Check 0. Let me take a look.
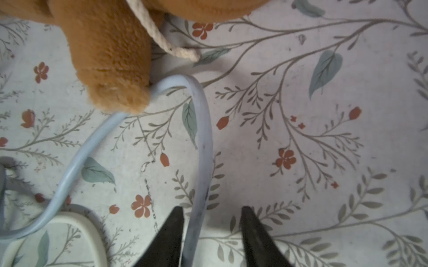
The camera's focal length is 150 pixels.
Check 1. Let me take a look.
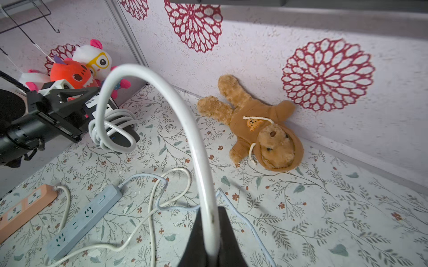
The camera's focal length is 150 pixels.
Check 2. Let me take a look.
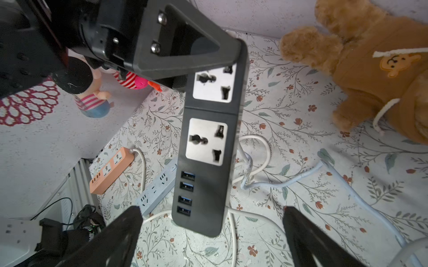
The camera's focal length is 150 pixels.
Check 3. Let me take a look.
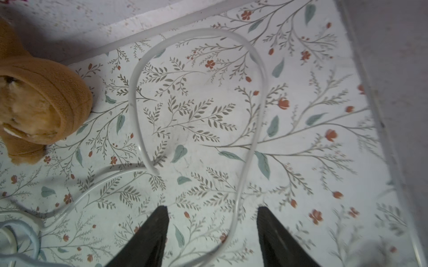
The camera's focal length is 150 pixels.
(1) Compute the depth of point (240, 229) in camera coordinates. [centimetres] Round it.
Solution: approximately 22 cm
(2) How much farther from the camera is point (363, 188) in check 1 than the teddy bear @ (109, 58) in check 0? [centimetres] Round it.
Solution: 26 cm
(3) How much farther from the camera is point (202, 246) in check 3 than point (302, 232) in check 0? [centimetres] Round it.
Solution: 13 cm
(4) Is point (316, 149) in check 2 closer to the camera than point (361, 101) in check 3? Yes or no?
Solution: no
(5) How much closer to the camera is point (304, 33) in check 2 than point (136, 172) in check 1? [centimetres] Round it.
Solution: 19 cm
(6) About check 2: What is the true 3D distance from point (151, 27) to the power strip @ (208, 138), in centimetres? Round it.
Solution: approximately 9 cm
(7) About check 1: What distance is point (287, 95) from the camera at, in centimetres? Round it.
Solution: approximately 43 cm
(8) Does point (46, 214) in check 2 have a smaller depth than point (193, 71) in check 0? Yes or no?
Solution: no
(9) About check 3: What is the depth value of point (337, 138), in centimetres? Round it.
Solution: approximately 21 cm
